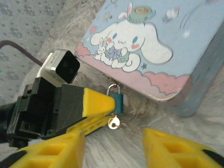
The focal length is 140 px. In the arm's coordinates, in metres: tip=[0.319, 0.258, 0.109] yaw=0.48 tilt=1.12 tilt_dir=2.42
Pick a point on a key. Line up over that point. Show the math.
Key: pixel (113, 123)
Spot straight below the gripper: (131, 140)
Error right in the image ≈ -0.041 m
Error up in the image ≈ 0.028 m
Image right, in the arm's axes = (cos(yaw), sin(yaw)) = (cos(0.48), sin(0.48)) = (0.887, 0.462)
Image up, in the arm's axes = (-sin(yaw), cos(yaw)) = (-0.462, 0.887)
Move = error right × image right + error up × image up = -0.041 × (0.887, 0.462) + 0.028 × (-0.462, 0.887) = (-0.049, 0.006) m
New position = tip + move = (0.319, 0.258) + (-0.049, 0.006) = (0.270, 0.264) m
Distance to move = √((-0.049)² + 0.006²) = 0.049 m
Lined up before moving (within 0.02 m)? 0.049 ≥ 0.02, so no
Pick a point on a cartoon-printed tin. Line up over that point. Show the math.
Cartoon-printed tin: pixel (150, 45)
Spot straight below the gripper: (131, 140)
Error right in the image ≈ 0.033 m
Error up in the image ≈ 0.079 m
Image right, in the arm's axes = (cos(yaw), sin(yaw)) = (cos(0.48), sin(0.48)) = (0.887, 0.462)
Image up, in the arm's axes = (-sin(yaw), cos(yaw)) = (-0.462, 0.887)
Move = error right × image right + error up × image up = 0.033 × (0.887, 0.462) + 0.079 × (-0.462, 0.887) = (-0.007, 0.085) m
New position = tip + move = (0.319, 0.258) + (-0.007, 0.085) = (0.312, 0.343) m
Distance to move = √((-0.007)² + 0.085²) = 0.085 m
Lined up before moving (within 0.02 m)? 0.085 ≥ 0.02, so no
